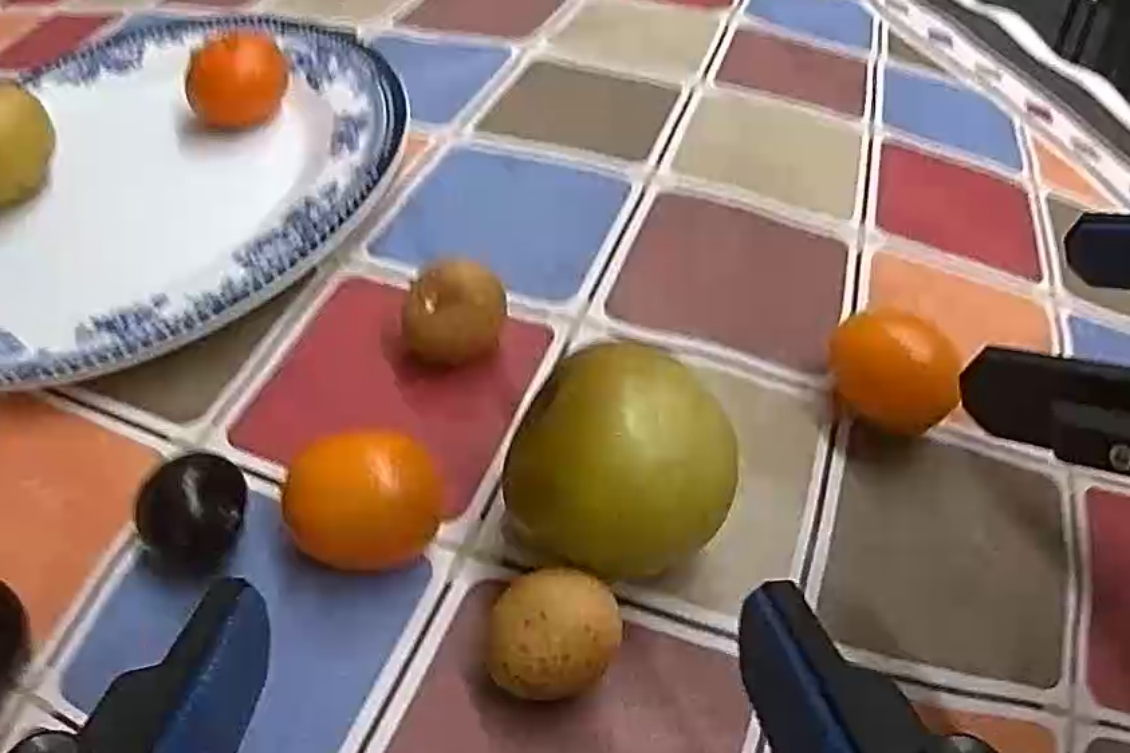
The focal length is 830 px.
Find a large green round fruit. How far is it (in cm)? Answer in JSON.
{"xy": [621, 458], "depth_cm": 15.0}
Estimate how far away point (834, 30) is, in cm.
36.4
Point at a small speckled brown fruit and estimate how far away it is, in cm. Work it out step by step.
Pixel: (555, 633)
Endpoints: (485, 635), (622, 635)
Size in the image = 622 - 485 = 137 px
Actual size ≈ 2.6 cm
Distance from the camera = focal length × actual size / size in the image = 830 × 2.6 / 137 = 15.8 cm
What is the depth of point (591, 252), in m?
0.247
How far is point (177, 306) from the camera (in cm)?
21.9
